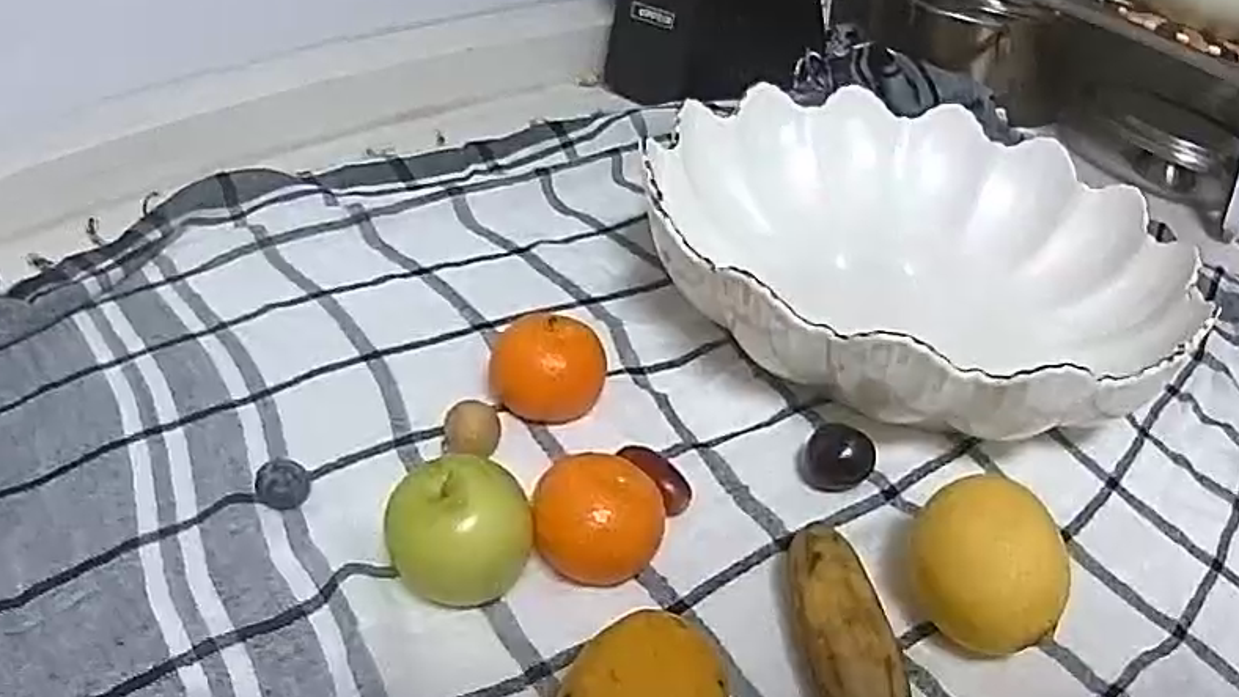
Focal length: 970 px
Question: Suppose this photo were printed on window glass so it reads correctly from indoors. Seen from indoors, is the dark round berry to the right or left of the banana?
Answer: left

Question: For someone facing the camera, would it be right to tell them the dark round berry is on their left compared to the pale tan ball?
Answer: no

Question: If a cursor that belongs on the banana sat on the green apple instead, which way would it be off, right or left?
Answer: left

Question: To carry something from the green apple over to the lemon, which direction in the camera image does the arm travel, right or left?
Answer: right

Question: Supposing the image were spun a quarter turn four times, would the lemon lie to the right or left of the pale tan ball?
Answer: right

